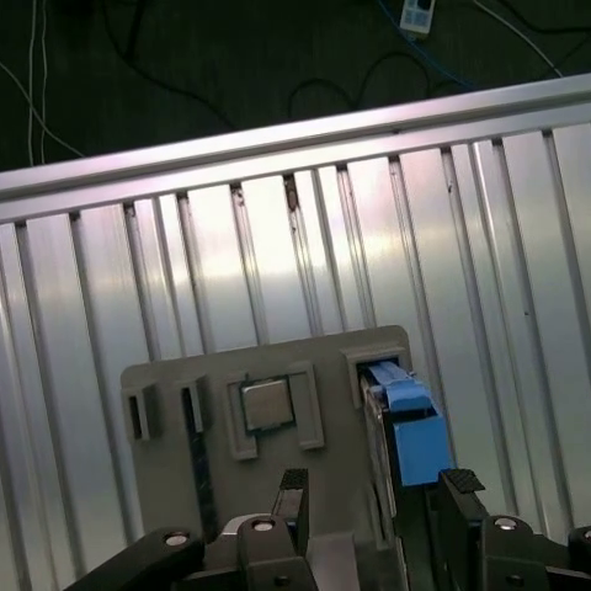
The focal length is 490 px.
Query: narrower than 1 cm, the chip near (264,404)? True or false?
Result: false
